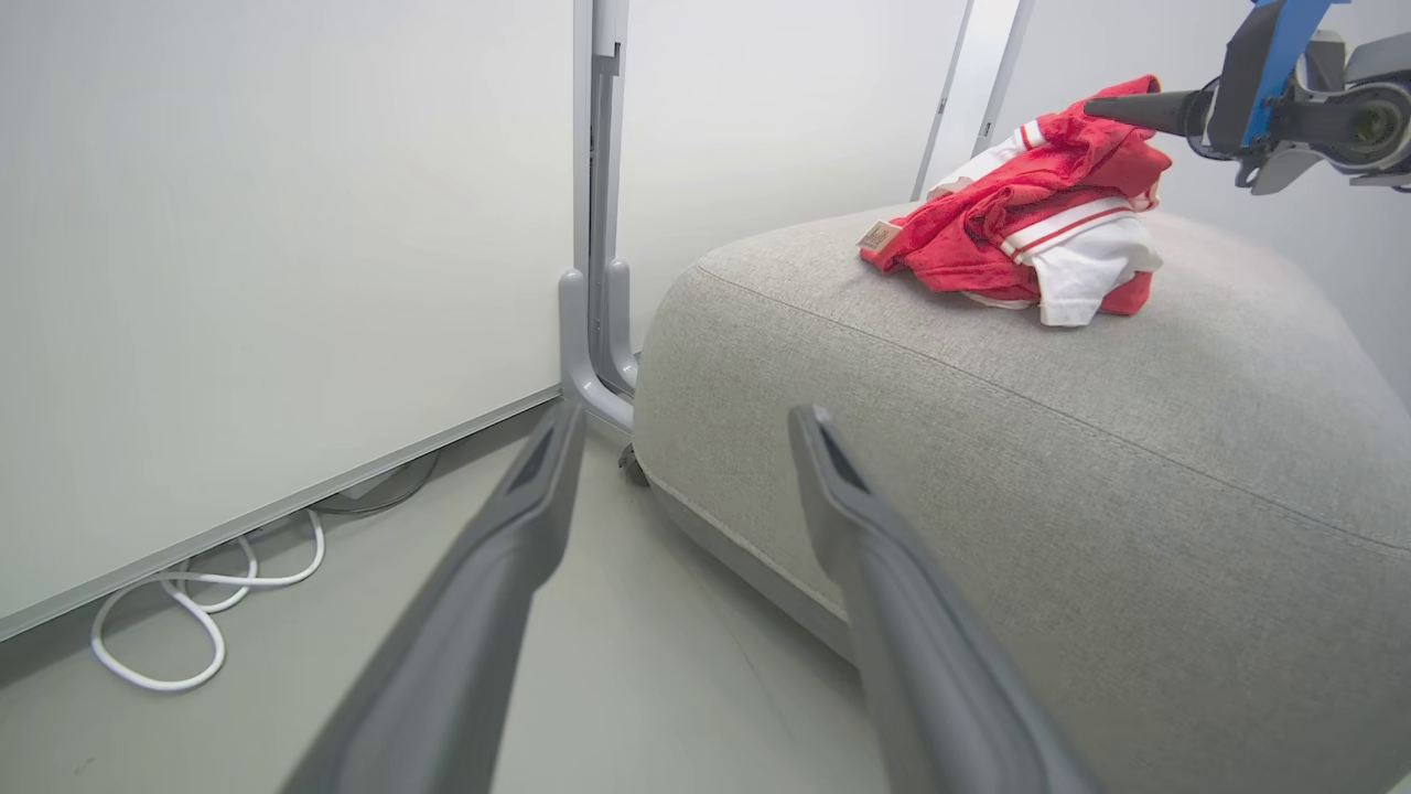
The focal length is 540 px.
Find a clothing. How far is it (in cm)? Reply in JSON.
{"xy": [1026, 235], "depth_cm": 34.1}
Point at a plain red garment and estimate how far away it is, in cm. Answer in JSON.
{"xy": [1095, 161], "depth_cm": 33.4}
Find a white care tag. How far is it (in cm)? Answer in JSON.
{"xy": [884, 229], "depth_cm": 42.0}
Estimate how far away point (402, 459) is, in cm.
60.9
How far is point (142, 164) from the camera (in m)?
0.352
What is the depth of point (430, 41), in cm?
46.2
